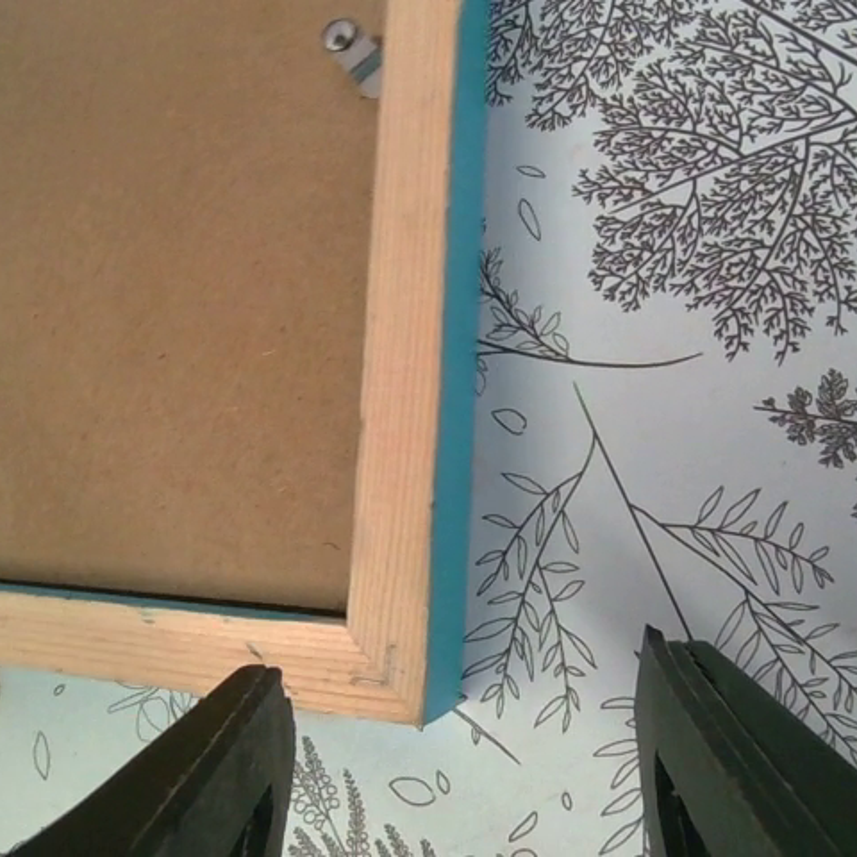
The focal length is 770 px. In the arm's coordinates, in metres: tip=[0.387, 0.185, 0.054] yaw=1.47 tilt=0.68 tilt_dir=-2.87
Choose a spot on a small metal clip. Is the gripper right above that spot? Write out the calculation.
Small metal clip: pixel (354, 49)
Spot straight below the gripper: (534, 667)
Gap right in the picture: about -0.030 m
Gap up in the picture: about 0.121 m
Picture right, in the arm's axes = (cos(yaw), sin(yaw)) = (cos(1.47), sin(1.47)) = (0.101, 0.995)
Picture up, in the arm's axes = (-sin(yaw), cos(yaw)) = (-0.995, 0.101)
Move = gap right * picture right + gap up * picture up = -0.030 * (0.101, 0.995) + 0.121 * (-0.995, 0.101) = (-0.123, -0.018) m
Goal = tip + move = (0.387, 0.185) + (-0.123, -0.018) = (0.264, 0.167) m
Length of the move = sqrt((-0.123)^2 + (-0.018)^2) = 0.124 m
Lined up (within 0.02 m)? 0.124 >= 0.02, so no
